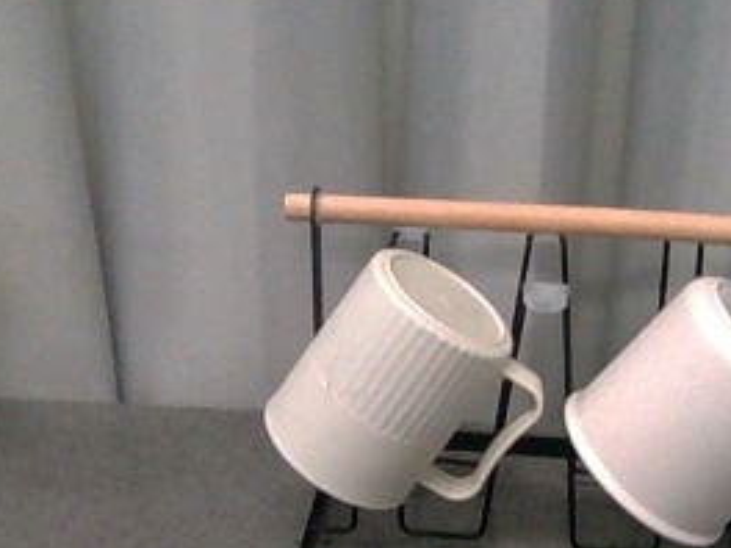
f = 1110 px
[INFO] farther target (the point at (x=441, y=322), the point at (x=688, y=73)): The point at (x=688, y=73)
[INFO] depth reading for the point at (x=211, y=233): 665 millimetres
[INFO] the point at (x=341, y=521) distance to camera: 583 millimetres
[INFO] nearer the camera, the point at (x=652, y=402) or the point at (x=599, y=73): The point at (x=652, y=402)
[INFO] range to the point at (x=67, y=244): 669 millimetres
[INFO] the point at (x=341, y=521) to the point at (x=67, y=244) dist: 239 millimetres
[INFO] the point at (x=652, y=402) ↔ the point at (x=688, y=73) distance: 237 millimetres
